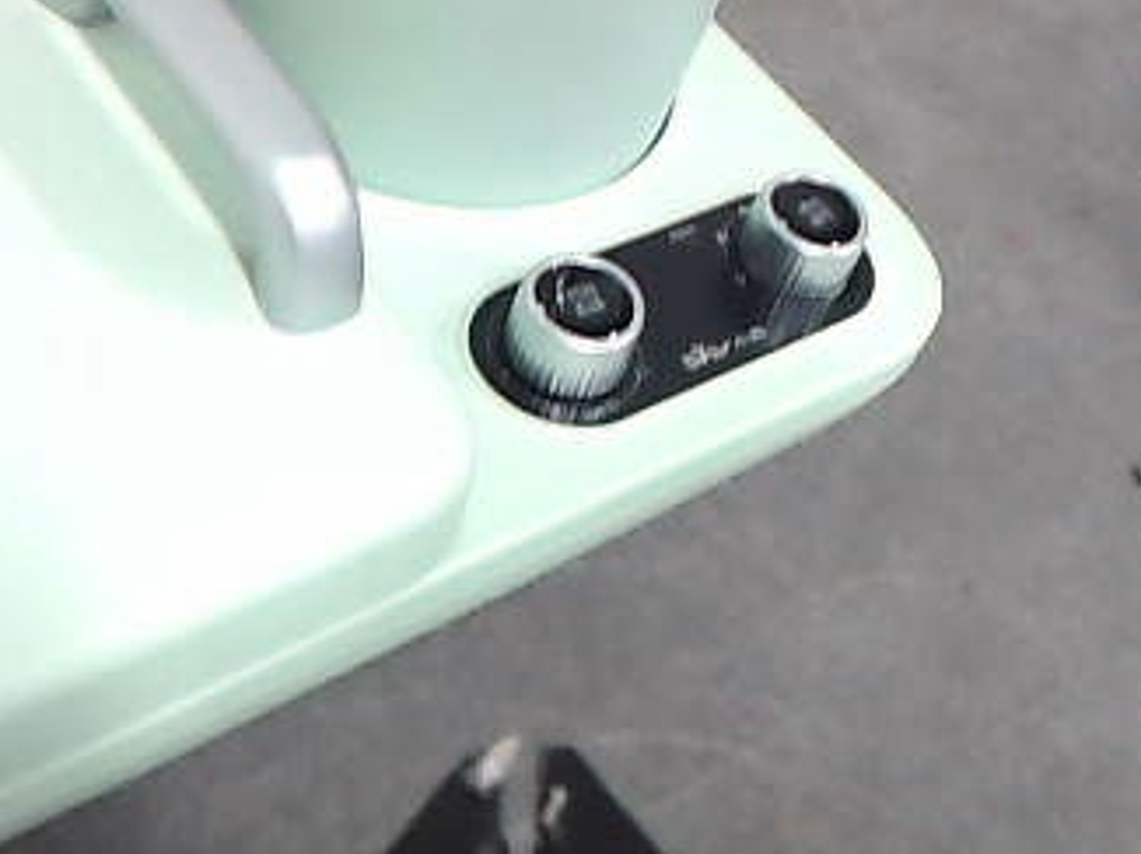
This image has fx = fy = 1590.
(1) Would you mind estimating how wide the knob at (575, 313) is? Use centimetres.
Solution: 3cm.
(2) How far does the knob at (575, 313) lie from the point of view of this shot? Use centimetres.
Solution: 40cm.
